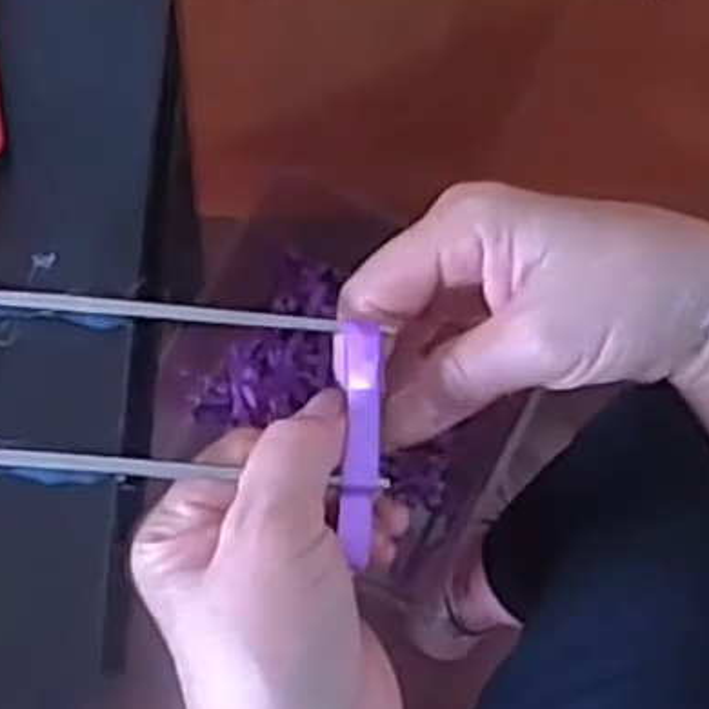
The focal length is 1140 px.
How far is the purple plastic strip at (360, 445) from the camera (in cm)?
33.2
